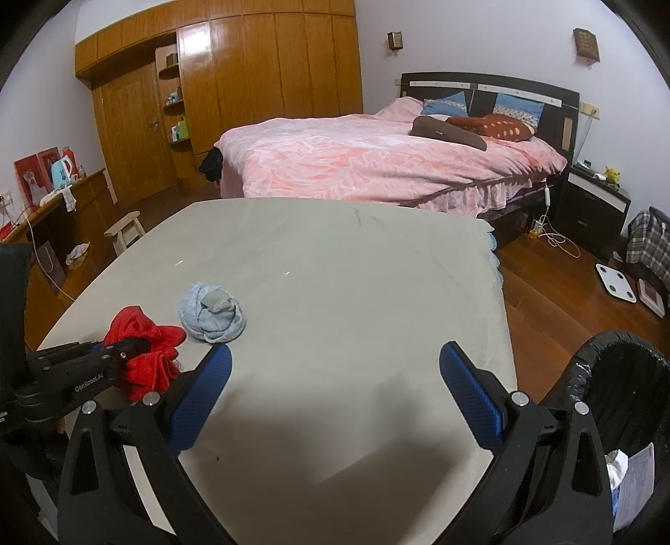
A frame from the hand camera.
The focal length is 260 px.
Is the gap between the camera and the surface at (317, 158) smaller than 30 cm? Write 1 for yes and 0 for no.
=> 0
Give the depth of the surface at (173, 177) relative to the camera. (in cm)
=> Approximately 276 cm.
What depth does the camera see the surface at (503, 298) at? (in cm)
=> Approximately 22 cm.
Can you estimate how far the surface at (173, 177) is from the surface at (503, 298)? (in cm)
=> Approximately 370 cm.
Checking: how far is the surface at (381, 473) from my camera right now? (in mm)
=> Approximately 110 mm.
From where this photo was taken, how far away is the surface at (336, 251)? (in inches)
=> Approximately 11 in.
